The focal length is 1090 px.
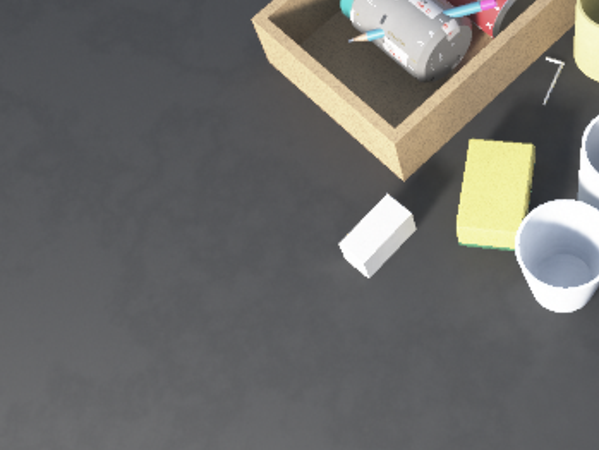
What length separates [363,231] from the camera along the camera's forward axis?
98.5 centimetres

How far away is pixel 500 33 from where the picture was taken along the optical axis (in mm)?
998

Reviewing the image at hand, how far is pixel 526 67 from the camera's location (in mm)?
1062

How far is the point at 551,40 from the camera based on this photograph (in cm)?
106.1

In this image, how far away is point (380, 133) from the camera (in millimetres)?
984

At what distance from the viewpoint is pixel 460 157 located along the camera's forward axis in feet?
3.407

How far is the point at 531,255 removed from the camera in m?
0.945

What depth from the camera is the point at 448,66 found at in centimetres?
105.8
